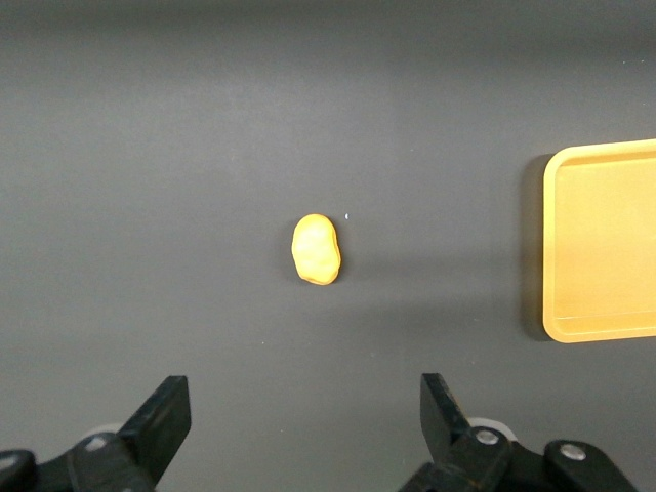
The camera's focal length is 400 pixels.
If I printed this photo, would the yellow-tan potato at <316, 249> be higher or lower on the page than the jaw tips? higher
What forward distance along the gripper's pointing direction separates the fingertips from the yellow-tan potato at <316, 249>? 35.3 cm
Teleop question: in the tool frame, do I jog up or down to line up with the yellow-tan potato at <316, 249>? up
